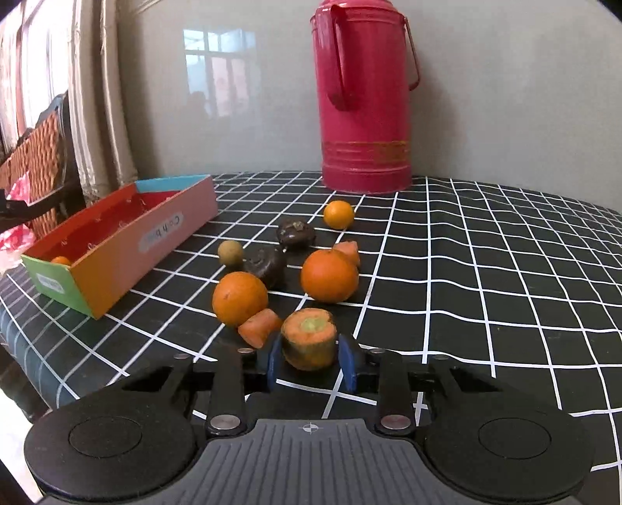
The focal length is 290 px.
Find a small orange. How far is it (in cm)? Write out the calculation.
Location: (240, 295)
Edges: (214, 312), (261, 281)
Apparent span = √((261 − 214)² + (312 − 281)²) = 56 px
Real span ≈ 3.8 cm
Depth = focal length × real span / apparent span = 290 × 3.8 / 56 = 19.7 cm
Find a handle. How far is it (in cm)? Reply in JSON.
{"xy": [415, 84], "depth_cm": 39.5}
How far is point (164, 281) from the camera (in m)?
0.258
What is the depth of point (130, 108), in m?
0.631
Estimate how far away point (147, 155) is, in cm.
69.6
